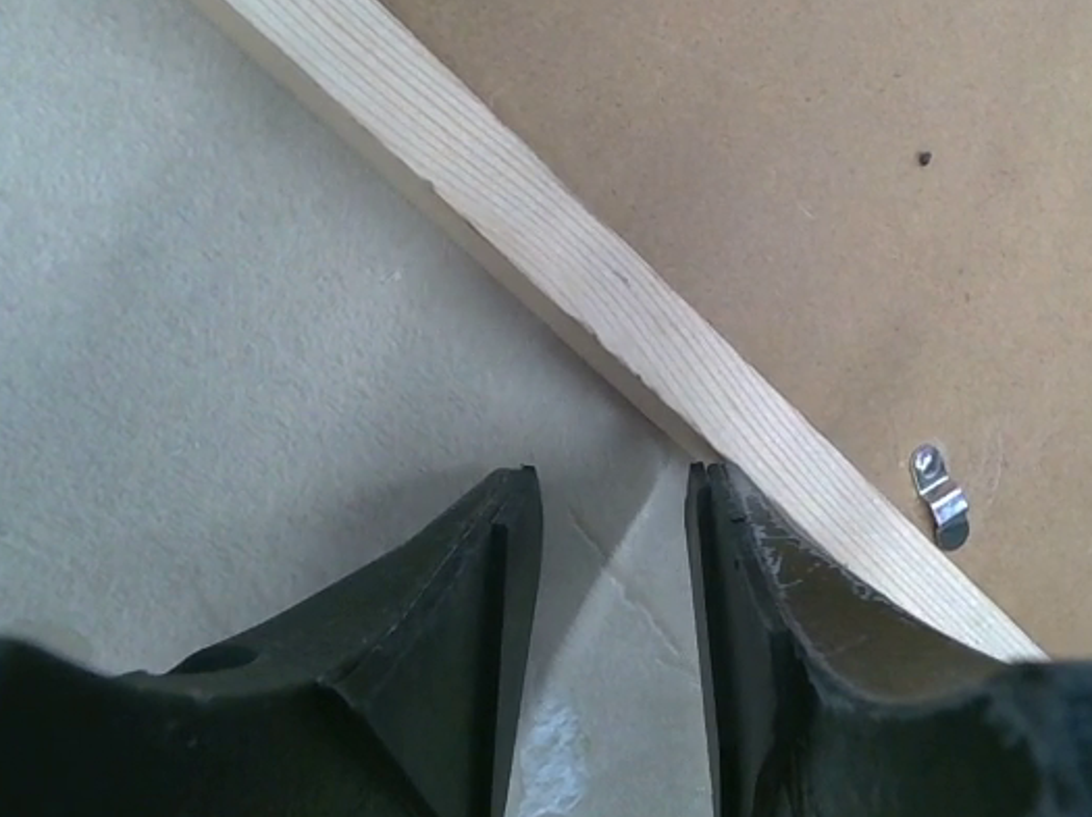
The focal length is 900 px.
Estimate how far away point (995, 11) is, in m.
0.188
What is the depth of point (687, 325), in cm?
15.3
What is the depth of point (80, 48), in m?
0.123
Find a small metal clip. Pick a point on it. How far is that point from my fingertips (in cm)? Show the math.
Where the fingertips would meet: pixel (617, 488), depth ≈ 14.8 cm
Small metal clip: pixel (941, 493), depth ≈ 18.7 cm
Ahead = object depth - fingertip depth = 18.7 - 14.8 = 3.9 cm
Right of the fingertips ≈ 6.6 cm
Down from the fingertips ≈ 0.8 cm
Straight-line distance = sqrt(ahead^2 + right^2 + down^2) = sqrt(3.9^2 + 6.6^2 + 0.8^2) = 7.7 cm
